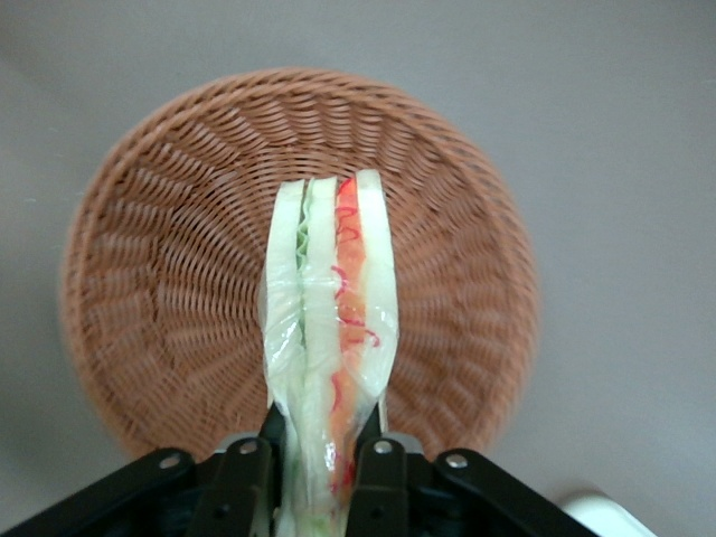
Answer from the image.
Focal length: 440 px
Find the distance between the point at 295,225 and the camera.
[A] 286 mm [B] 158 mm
B
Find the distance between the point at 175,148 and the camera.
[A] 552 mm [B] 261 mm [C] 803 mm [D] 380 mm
B
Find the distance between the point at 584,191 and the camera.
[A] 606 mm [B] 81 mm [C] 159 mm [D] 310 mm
D
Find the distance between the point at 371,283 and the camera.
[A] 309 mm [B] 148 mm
B
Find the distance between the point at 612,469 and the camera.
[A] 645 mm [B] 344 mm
B
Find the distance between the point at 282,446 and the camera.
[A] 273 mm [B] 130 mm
B
